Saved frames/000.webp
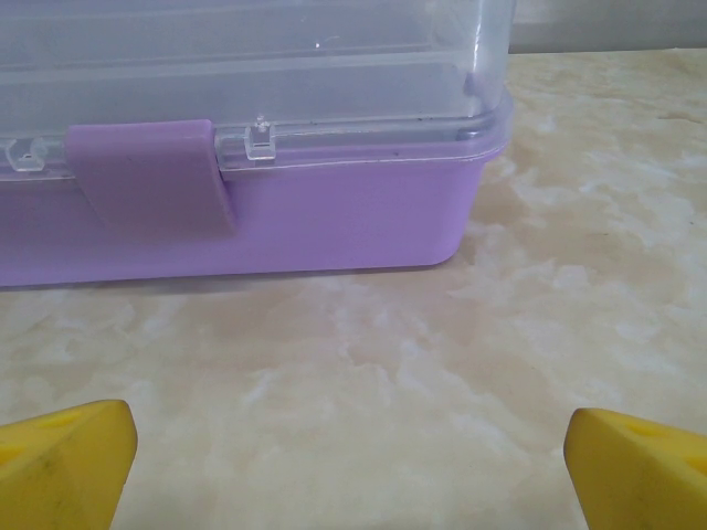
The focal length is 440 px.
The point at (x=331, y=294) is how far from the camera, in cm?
20.4 centimeters
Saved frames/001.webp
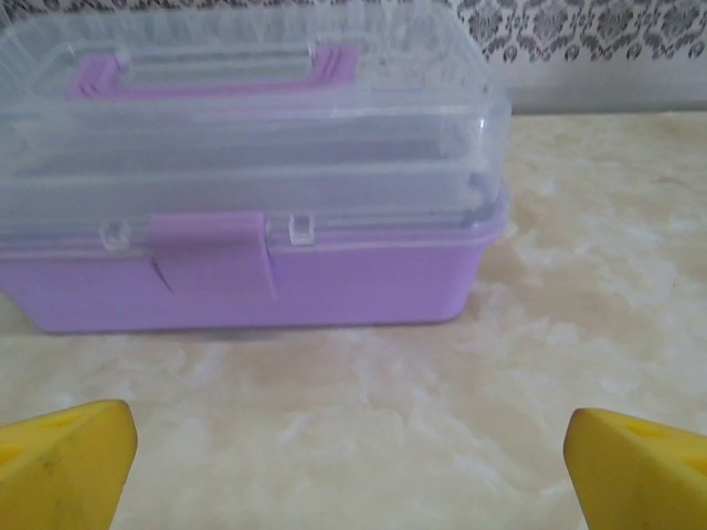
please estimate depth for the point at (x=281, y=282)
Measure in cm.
20.9 centimeters
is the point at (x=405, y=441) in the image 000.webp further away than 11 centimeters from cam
yes
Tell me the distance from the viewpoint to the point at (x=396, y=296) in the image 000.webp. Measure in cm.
20.2 centimeters
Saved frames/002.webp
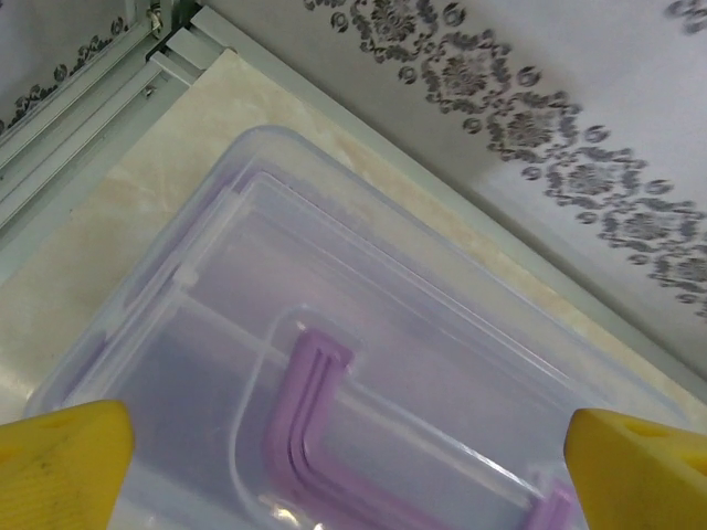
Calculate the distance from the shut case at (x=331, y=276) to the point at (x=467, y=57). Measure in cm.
16.5 centimeters
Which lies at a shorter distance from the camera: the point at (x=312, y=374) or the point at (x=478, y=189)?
the point at (x=312, y=374)
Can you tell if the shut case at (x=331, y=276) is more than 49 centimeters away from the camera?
no
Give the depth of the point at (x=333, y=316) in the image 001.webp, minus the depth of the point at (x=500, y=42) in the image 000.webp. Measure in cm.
8.5 centimeters
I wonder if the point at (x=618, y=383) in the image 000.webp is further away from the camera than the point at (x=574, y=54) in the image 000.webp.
no
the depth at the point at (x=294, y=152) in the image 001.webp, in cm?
17.6 centimeters
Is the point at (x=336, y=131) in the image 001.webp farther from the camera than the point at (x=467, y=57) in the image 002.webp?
no
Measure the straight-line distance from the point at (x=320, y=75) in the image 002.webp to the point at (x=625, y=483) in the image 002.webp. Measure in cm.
32.9 centimeters
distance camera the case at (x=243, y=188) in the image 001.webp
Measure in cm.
18.0 centimeters
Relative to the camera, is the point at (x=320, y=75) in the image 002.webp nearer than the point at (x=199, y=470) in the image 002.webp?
no
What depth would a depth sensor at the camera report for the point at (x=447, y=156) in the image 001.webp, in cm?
17.6 centimeters
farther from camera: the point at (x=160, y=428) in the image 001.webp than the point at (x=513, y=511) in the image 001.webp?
yes
